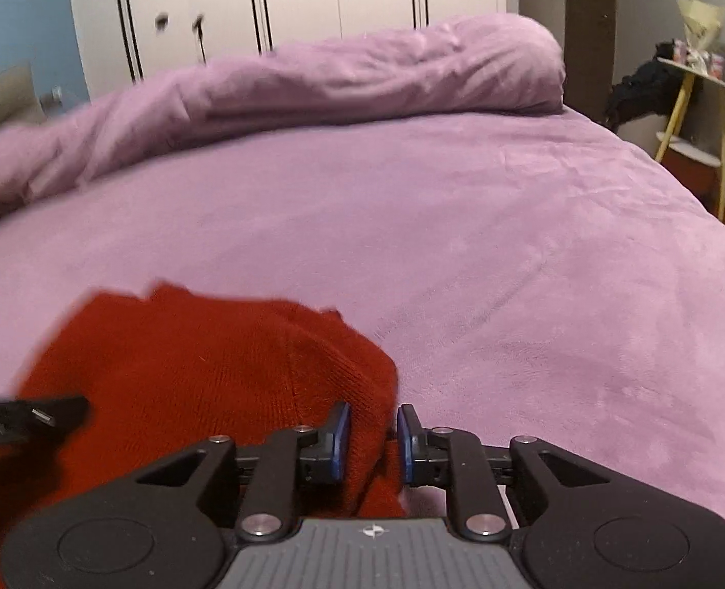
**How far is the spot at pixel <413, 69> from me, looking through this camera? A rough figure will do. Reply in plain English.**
Maybe 628 mm.

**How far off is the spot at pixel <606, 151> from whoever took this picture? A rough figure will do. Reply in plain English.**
449 mm, roughly.

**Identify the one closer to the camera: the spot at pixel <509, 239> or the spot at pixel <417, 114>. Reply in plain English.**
The spot at pixel <509, 239> is nearer.

